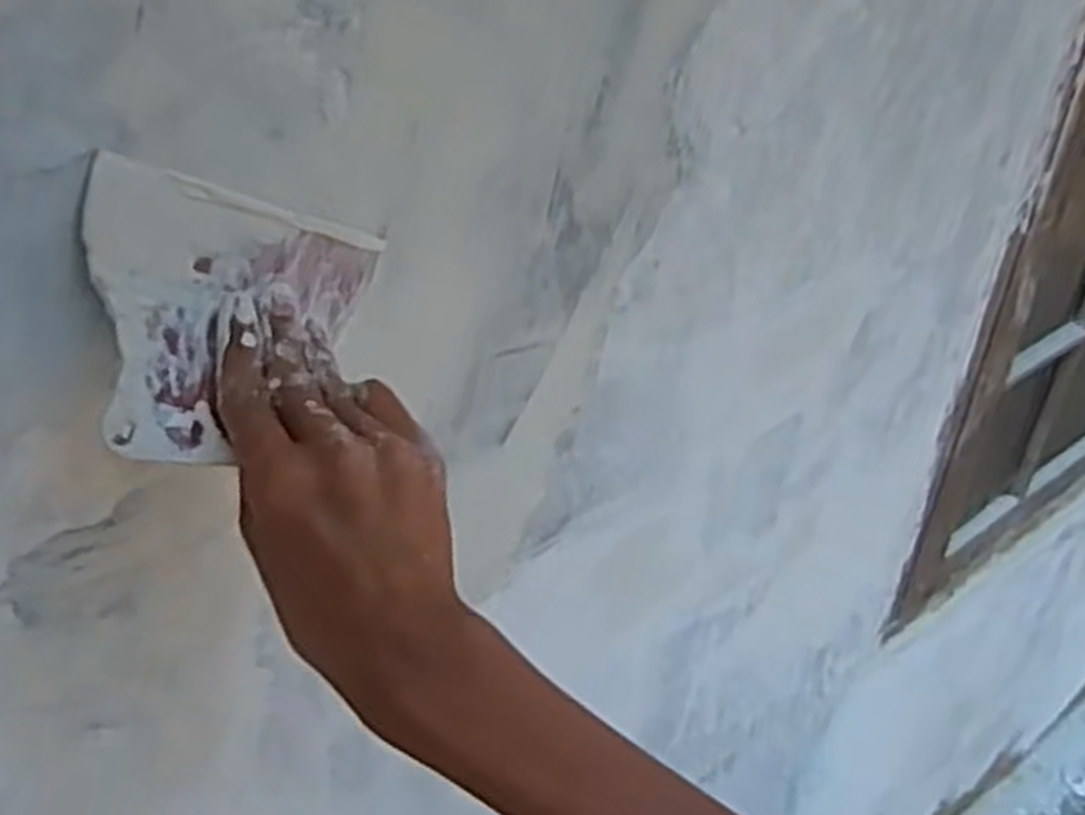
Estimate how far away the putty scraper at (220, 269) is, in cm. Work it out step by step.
Edge pixels: (188, 175), (188, 464)
Actual size ~ 10.7 cm
Apparent size = 464 - 175 = 289 px
Focal length ~ 1100 px
Depth = focal length * actual size / apparent size = 1100 * 10.7 / 289 = 40.7 cm
